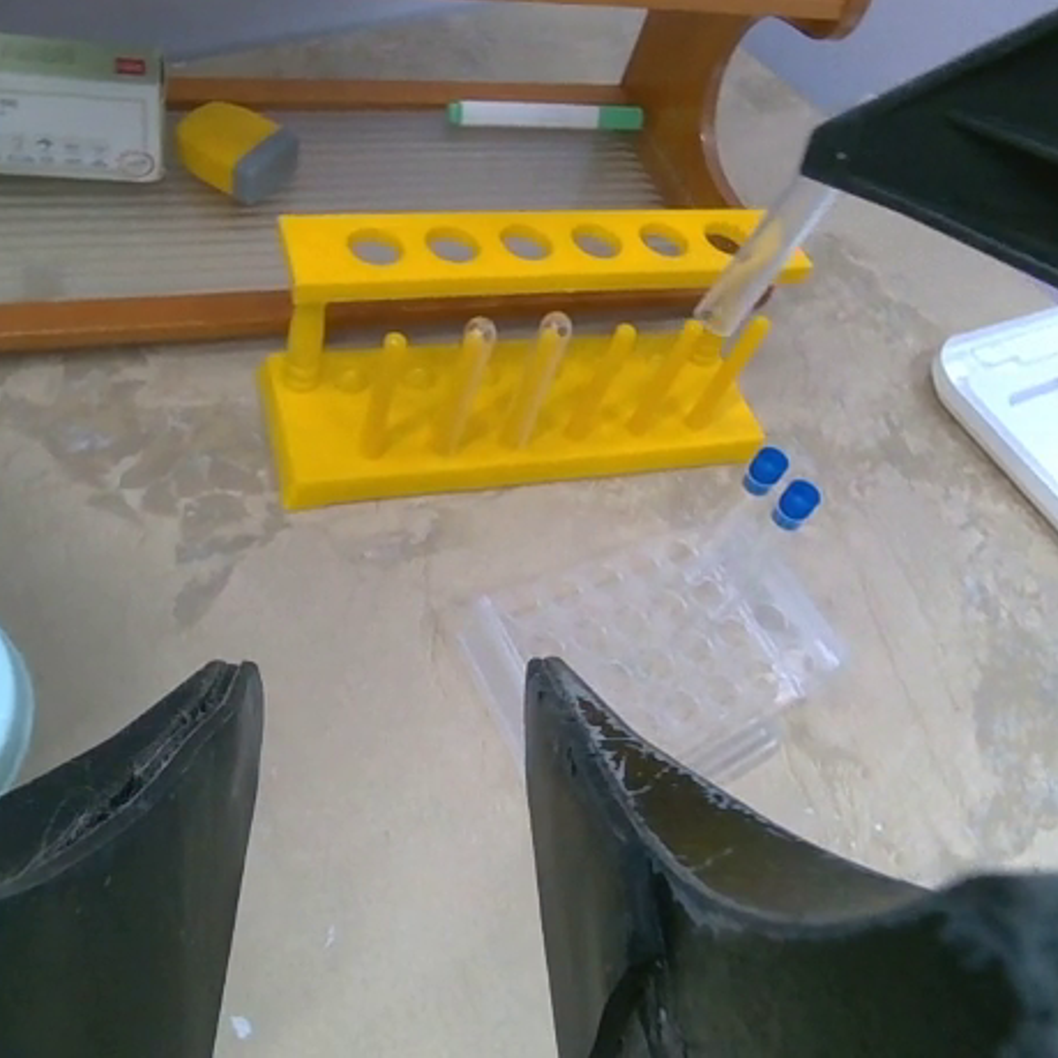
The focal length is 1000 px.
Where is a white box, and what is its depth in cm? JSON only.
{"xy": [14, 102], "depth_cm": 43.5}
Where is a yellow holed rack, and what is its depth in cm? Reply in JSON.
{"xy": [667, 422], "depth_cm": 47.1}
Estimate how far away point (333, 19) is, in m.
0.626
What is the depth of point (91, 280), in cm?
45.0
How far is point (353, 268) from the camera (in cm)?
37.5
